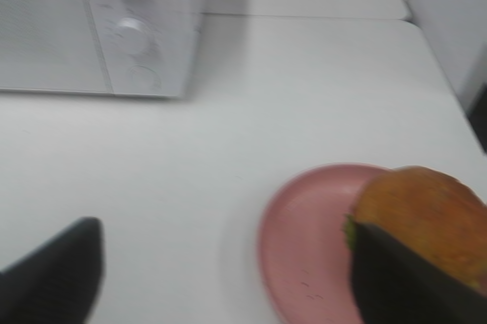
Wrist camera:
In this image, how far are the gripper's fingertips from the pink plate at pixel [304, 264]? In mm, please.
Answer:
270 mm
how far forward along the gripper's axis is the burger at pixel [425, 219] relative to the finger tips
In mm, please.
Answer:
150 mm
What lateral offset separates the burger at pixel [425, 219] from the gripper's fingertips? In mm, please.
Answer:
right 143 mm
